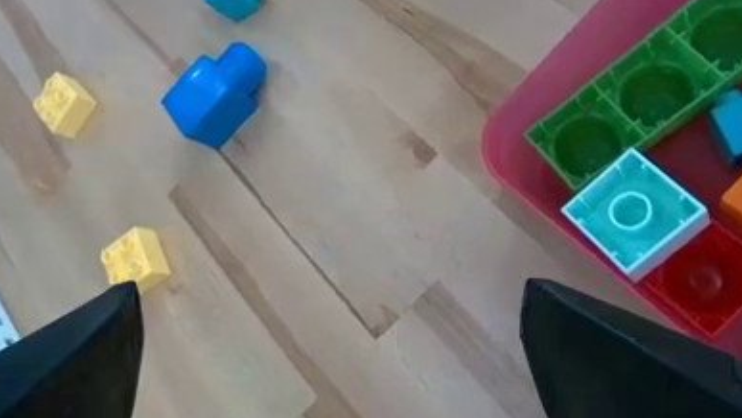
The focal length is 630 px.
Question: Assume the gripper stays where it is. Does the green block at (693,33) need to move right to align with it?
Answer: no

Question: To reach the green block at (693,33), does the gripper need to move down or up in the image?
Answer: up

